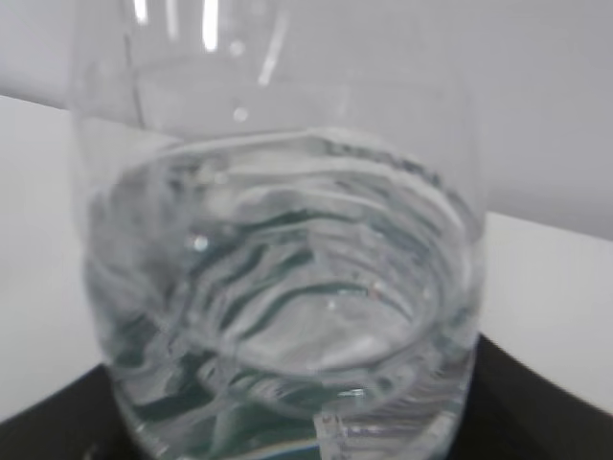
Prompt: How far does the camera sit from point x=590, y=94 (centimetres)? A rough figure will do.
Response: ~24 centimetres

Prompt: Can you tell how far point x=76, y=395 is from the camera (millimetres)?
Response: ~74 millimetres

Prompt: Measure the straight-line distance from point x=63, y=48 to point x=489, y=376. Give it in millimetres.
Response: ~445 millimetres

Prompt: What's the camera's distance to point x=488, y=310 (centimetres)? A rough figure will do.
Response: ~22 centimetres

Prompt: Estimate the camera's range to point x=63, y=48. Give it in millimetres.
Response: ~411 millimetres

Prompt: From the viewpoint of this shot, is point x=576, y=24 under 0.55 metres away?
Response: yes

